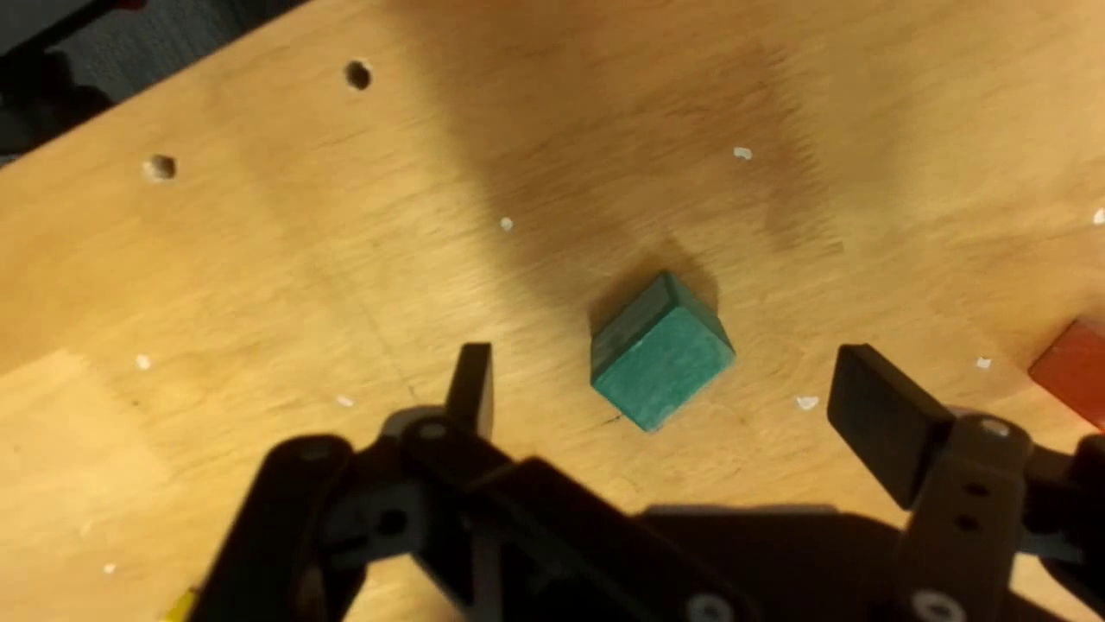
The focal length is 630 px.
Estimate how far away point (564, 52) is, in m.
0.205
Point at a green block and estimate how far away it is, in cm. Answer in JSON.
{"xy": [664, 363], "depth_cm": 20.4}
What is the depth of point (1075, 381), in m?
0.223
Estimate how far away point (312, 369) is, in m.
0.254
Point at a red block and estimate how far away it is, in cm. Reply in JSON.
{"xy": [1075, 372], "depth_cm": 22.3}
